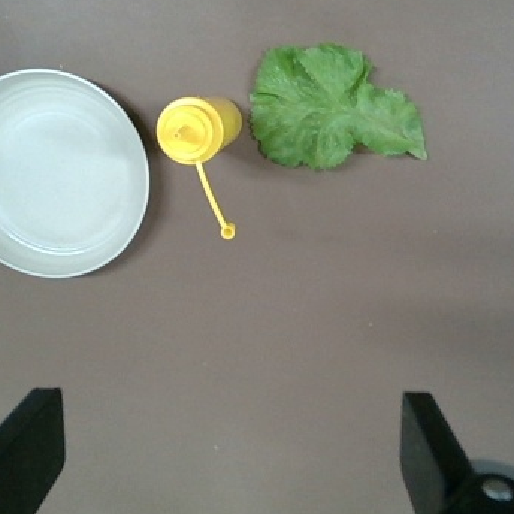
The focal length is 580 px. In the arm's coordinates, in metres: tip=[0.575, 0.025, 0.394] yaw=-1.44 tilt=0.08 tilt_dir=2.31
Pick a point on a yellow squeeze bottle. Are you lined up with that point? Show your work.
Yellow squeeze bottle: pixel (197, 126)
Going straight down, the gripper lands at: (287, 191)
Gap right in the image ≈ -0.055 m
Gap up in the image ≈ 0.069 m
Image right, in the arm's axes = (cos(yaw), sin(yaw)) = (cos(-1.44), sin(-1.44)) = (0.130, -0.991)
Image up, in the arm's axes = (-sin(yaw), cos(yaw)) = (0.991, 0.130)
Move = gap right × image right + gap up × image up = -0.055 × (0.130, -0.991) + 0.069 × (0.991, 0.130) = (0.061, 0.063) m
Target = tip + move = (0.575, 0.025) + (0.061, 0.063) = (0.636, 0.088) m
Distance to move = √(0.061² + 0.063²) = 0.088 m
Lined up (within 0.02 m)? 0.088 ≥ 0.02, so no
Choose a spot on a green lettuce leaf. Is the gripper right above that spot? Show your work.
Green lettuce leaf: pixel (317, 106)
Going straight down, the gripper lands at: (287, 191)
Gap right in the image ≈ 0.028 m
Gap up in the image ≈ 0.079 m
Image right, in the arm's axes = (cos(yaw), sin(yaw)) = (cos(-1.44), sin(-1.44)) = (0.130, -0.991)
Image up, in the arm's axes = (-sin(yaw), cos(yaw)) = (0.991, 0.130)
Move = gap right × image right + gap up × image up = 0.028 × (0.130, -0.991) + 0.079 × (0.991, 0.130) = (0.082, -0.017) m
Target = tip + move = (0.575, 0.025) + (0.082, -0.017) = (0.657, 0.008) m
Distance to move = √(0.082² + (-0.017)²) = 0.084 m
Lined up (within 0.02 m)? 0.084 ≥ 0.02, so no
